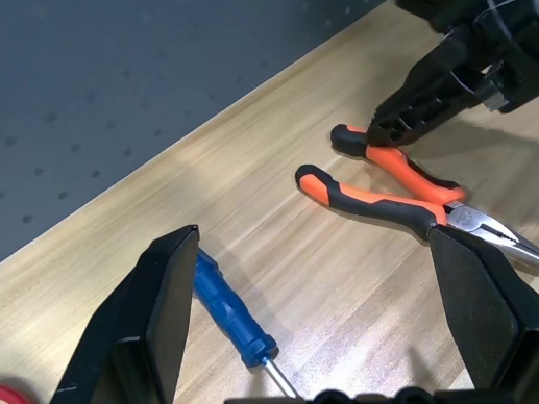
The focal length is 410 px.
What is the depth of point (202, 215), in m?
0.264
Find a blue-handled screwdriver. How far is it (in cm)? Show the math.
Location: (231, 312)
Endpoints: (229, 337), (254, 319)
Apparent size = sqrt((254 - 229)**2 + (337 - 319)**2) = 31 px
True size ~ 1.5 cm
Distance from the camera = focal length * true size / apparent size = 410 * 1.5 / 31 = 19.8 cm
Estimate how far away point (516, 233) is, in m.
0.228
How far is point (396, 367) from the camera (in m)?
0.200
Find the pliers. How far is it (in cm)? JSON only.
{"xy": [469, 220], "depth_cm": 23.4}
